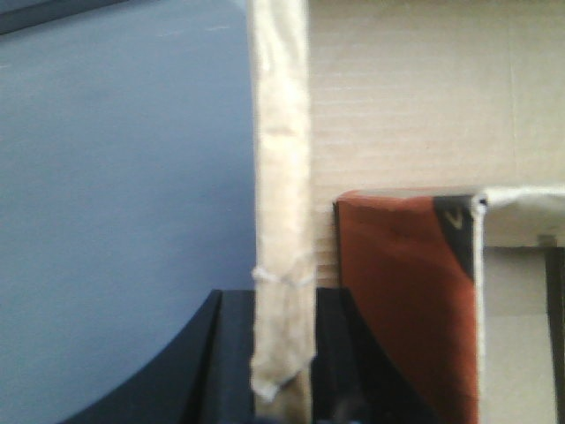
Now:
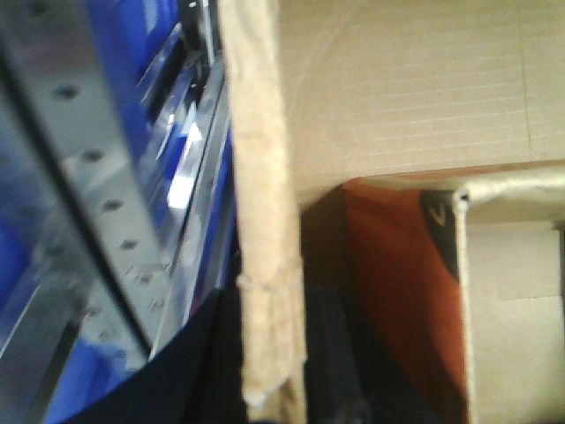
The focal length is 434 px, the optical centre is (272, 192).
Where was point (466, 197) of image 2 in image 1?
[484, 201]
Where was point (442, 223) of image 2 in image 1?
[459, 226]
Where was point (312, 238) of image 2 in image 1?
hidden
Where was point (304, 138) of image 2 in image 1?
hidden
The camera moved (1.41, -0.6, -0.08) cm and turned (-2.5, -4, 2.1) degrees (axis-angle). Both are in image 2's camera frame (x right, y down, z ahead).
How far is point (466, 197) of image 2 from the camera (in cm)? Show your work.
Match in image 1: (484, 201)
Lens distortion: small
Corrected for the turn = (484, 201) rotated by (2.5, 4, -2.1) degrees = (523, 173)
Parallax in x = 523 − 466 = 57 px
Pixels from centre = 523 − 272 = 251 px
Depth = (focal length × move right − pixels from centre × move ahead) / parallax = (434 × 1.41 − 251 × (-0.08)) / 57 = (611.94 − (-20.08)) / 57 = 632.02 / 57 = 11.1 cm
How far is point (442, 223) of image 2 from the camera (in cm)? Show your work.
Match in image 1: (459, 226)
Lens distortion: small
Corrected for the turn = (459, 226) rotated by (2.5, 4, -2.1) degrees = (496, 200)
Parallax in x = 496 − 442 = 54 px
Pixels from centre = 496 − 272 = 224 px
Depth = (focal length × move right − pixels from centre × move ahead) / parallax = (434 × 1.41 − 224 × (-0.08)) / 54 = (611.94 − (-17.92)) / 54 = 629.86 / 54 = 11.7 cm
